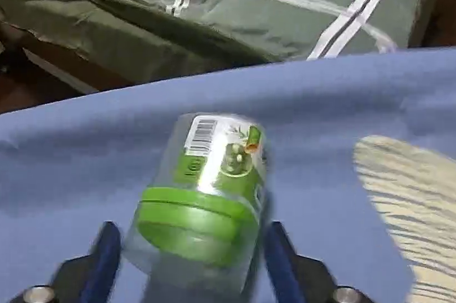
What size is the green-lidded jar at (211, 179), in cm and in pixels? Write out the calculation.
Physical size ≈ 7.0 cm
Edge pixels: (181, 282), (231, 114)
Apparent size = √((231 - 181)² + (282 - 114)²) = 175 px
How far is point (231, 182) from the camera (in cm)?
12.5
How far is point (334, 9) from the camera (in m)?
0.54
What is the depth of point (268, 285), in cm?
14.6
